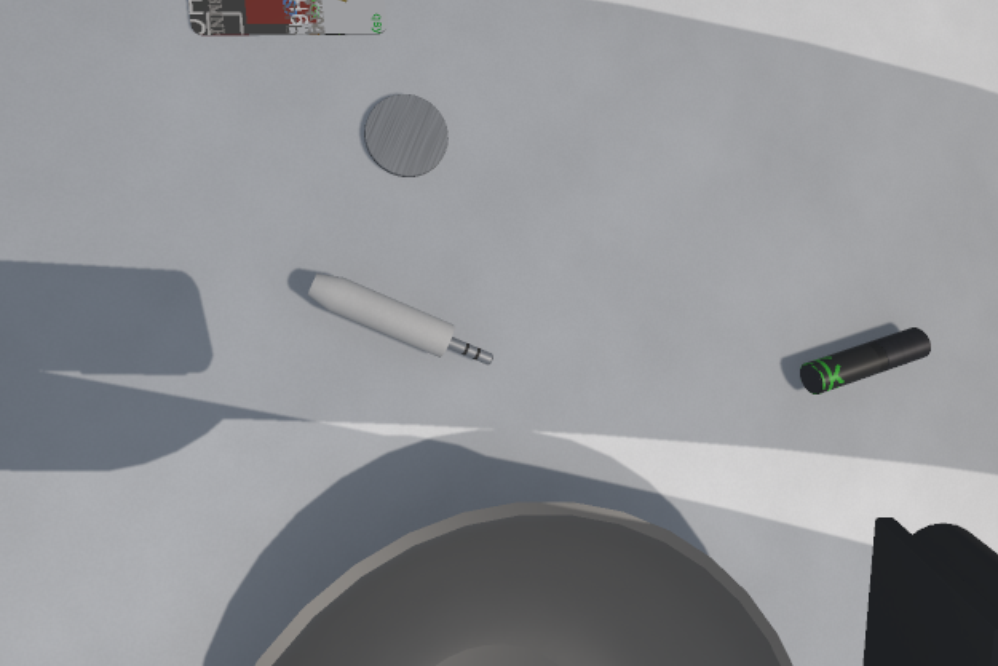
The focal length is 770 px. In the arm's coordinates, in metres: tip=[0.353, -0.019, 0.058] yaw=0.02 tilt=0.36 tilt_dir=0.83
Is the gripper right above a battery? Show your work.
Battery: at (864, 360)
Where the gripper would land: (351, 472)
Error right in the picture ≈ 0.160 m
Error up in the picture ≈ 0.030 m
Picture right, in the arm's axes = (cos(yaw), sin(yaw)) = (cos(0.02), sin(0.02)) = (1.000, 0.020)
Picture up, in the arm's axes = (-sin(yaw), cos(yaw)) = (-0.020, 1.000)
Move = error right × picture right + error up × picture up = 0.160 × (1.000, 0.020) + 0.030 × (-0.020, 1.000) = (0.159, 0.033) m
New position = tip + move = (0.353, -0.019) + (0.159, 0.033) = (0.512, 0.014) m
Length of the move = √(0.159² + 0.033²) = 0.162 m
Lined up (within 0.02 m)? 0.162 ≥ 0.02, so no
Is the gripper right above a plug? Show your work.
Plug: at (390, 317)
Where the gripper would land: (351, 472)
Error right in the picture ≈ 0.009 m
Error up in the picture ≈ 0.042 m
Picture right, in the arm's axes = (cos(yaw), sin(yaw)) = (cos(0.02), sin(0.02)) = (1.000, 0.020)
Picture up, in the arm's axes = (-sin(yaw), cos(yaw)) = (-0.020, 1.000)
Move = error right × picture right + error up × picture up = 0.009 × (1.000, 0.020) + 0.042 × (-0.020, 1.000) = (0.008, 0.042) m
New position = tip + move = (0.353, -0.019) + (0.008, 0.042) = (0.361, 0.023) m
Length of the move = √(0.008² + 0.042²) = 0.043 m
Lined up (within 0.02 m)? 0.043 ≥ 0.02, so no
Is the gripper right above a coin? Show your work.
Coin: at (406, 134)
Where the gripper would land: (351, 472)
Error right in the picture ≈ 0.015 m
Error up in the picture ≈ 0.095 m
Picture right, in the arm's axes = (cos(yaw), sin(yaw)) = (cos(0.02), sin(0.02)) = (1.000, 0.020)
Picture up, in the arm's axes = (-sin(yaw), cos(yaw)) = (-0.020, 1.000)
Move = error right × picture right + error up × picture up = 0.015 × (1.000, 0.020) + 0.095 × (-0.020, 1.000) = (0.013, 0.095) m
New position = tip + move = (0.353, -0.019) + (0.013, 0.095) = (0.366, 0.076) m
Length of the move = √(0.013² + 0.095²) = 0.096 m
Lined up (within 0.02 m)? 0.096 ≥ 0.02, so no
